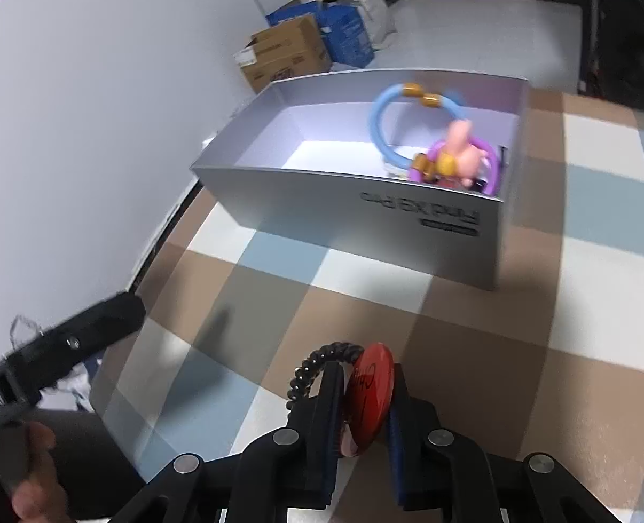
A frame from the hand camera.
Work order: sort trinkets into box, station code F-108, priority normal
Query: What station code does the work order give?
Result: F-108
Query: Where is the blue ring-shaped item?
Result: It is in the open box, leaning up against the side next to a purple ring.
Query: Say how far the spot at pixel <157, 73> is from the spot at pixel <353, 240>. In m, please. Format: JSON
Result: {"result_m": 1.021}
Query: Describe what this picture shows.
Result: A black gripper holds a round red item with a dark beaded loop over a checked tablecloth, with an open grey box of colourful trinkets beyond it.
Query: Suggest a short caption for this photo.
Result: Gripper holding a red beaded trinket
